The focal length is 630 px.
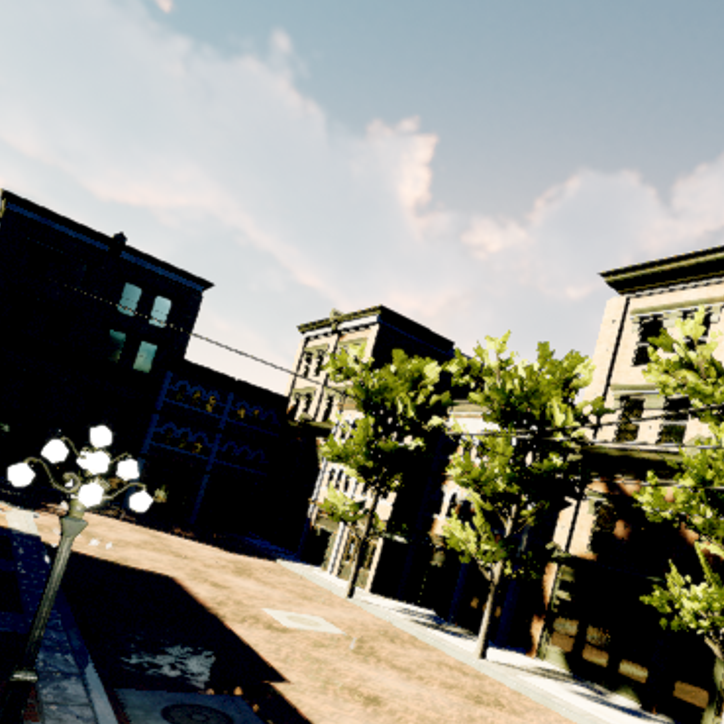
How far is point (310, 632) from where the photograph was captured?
17.0 m

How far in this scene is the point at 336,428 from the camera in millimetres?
35783

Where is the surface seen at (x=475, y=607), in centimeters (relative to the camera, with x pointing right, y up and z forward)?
(465, -1007, 2395)

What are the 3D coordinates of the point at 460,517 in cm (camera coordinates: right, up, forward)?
(436, -694, 2654)

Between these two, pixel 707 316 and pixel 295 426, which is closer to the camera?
pixel 707 316

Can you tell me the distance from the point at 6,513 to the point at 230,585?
366 inches

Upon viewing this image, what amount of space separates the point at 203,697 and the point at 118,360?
33.0 m

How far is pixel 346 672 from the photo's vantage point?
13696mm

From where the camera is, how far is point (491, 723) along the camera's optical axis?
1228 centimetres

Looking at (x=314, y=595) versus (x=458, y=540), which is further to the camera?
(x=314, y=595)

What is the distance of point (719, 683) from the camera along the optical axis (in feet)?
50.1

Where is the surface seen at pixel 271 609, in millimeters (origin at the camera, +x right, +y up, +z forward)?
(-2777, -7809, 18982)

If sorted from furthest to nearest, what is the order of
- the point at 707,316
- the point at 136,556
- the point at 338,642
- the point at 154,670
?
the point at 136,556 → the point at 707,316 → the point at 338,642 → the point at 154,670

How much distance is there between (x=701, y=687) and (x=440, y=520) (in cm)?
1343

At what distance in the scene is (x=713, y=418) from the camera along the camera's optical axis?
13.5 metres

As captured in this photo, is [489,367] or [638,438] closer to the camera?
[489,367]

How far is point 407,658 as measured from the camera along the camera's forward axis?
1661 cm

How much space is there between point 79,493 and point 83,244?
36192 millimetres

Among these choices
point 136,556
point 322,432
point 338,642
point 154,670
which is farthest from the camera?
point 322,432

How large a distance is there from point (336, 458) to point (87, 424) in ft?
68.2

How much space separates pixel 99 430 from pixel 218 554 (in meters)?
23.2

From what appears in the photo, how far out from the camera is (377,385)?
25569 millimetres

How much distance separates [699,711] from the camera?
15407 millimetres
